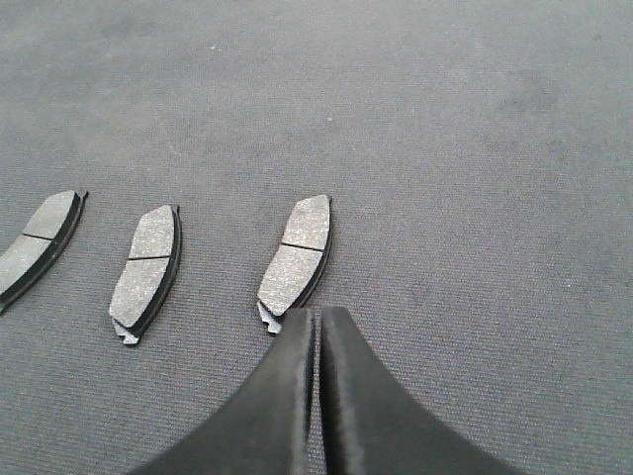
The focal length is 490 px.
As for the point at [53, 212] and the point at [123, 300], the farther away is the point at [53, 212].
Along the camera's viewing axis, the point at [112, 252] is 37.1 cm out.
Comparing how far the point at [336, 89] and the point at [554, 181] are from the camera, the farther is the point at [336, 89].
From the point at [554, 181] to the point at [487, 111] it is 8.7 cm.
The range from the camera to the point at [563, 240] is 32.2 cm.
